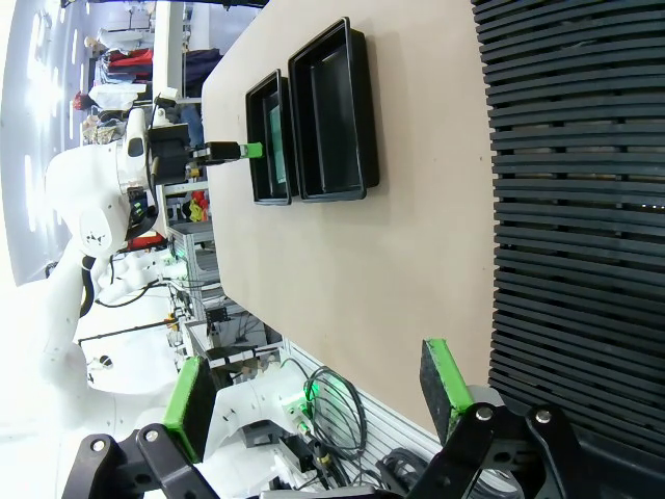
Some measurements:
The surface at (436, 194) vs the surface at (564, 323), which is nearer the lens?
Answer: The surface at (564, 323)
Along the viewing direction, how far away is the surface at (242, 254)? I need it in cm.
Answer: 81.0 cm
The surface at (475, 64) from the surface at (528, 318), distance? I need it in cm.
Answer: 19.3 cm
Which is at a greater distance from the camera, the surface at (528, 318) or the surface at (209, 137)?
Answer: The surface at (209, 137)
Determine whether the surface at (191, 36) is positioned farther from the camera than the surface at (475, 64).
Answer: Yes
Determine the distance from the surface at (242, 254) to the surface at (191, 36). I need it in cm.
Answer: 447.4 cm
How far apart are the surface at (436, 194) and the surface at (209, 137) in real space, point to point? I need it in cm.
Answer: 78.0 cm
